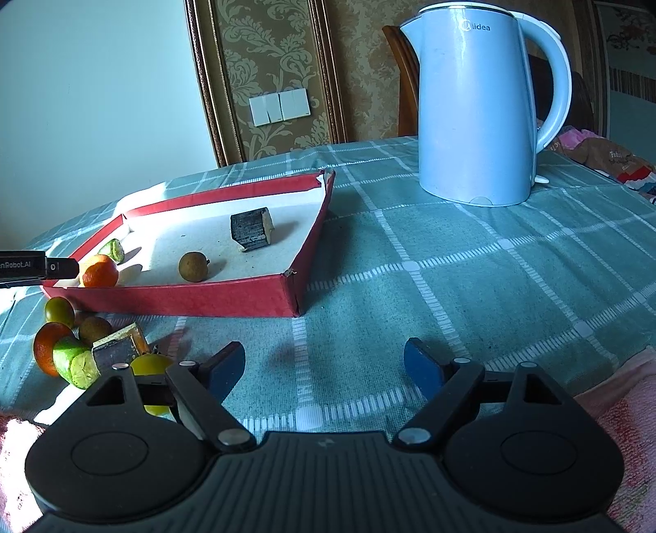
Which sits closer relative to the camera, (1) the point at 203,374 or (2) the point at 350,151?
(1) the point at 203,374

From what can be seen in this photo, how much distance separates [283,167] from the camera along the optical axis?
0.531m

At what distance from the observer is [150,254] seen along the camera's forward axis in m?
0.314

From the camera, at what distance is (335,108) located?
86.5cm

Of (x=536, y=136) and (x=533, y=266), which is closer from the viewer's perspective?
(x=533, y=266)

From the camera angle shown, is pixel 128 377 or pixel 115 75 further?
pixel 115 75

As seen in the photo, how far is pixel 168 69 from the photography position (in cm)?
65.6

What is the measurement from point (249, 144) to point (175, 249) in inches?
24.45

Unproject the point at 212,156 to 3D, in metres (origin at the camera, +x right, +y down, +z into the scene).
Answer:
(-0.336, -0.348, 0.832)

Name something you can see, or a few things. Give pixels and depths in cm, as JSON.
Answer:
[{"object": "brown round fruit", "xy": [94, 328], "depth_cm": 18.5}, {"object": "blue kettle", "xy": [479, 110], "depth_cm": 25.4}, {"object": "dark block", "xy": [119, 348], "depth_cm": 15.1}, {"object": "yellow fruit", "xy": [152, 366], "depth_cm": 14.1}]

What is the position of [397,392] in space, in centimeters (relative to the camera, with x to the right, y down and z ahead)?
(3.6, 6.0, 14.3)

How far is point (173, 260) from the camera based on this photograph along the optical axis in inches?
11.52

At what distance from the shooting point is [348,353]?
0.556 feet

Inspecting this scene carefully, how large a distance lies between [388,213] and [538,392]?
254mm

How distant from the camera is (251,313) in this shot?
7.81 inches

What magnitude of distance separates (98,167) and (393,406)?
1.011 meters

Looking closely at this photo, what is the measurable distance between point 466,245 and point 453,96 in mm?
164

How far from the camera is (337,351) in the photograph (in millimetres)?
172
